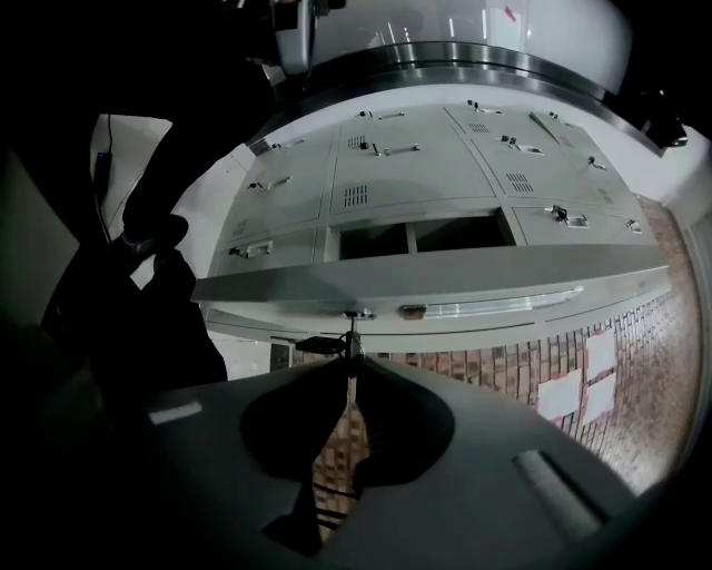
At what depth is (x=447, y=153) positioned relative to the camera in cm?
37.1

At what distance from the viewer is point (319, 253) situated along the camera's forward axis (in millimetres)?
376

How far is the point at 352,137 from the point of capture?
0.500 meters

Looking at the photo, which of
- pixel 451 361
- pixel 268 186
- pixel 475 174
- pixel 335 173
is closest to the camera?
pixel 475 174

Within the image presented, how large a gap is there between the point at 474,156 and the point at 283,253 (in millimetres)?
590

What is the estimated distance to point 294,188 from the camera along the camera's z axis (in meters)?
0.483

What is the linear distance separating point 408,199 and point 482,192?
7.12 inches

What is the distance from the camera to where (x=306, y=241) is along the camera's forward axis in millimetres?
399

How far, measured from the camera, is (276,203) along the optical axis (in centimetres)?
48.6

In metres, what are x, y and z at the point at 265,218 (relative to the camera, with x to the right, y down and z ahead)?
(-0.290, -0.204, 0.477)

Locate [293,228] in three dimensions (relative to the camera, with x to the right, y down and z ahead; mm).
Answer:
(-171, -146, 425)

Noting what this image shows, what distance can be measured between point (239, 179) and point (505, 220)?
993 millimetres

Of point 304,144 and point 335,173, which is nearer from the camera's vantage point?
point 335,173

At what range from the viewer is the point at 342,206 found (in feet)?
1.315

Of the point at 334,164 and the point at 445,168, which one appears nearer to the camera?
the point at 445,168

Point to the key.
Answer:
(352, 331)

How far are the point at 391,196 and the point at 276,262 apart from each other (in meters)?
0.329

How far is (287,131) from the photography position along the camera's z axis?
59.8 centimetres
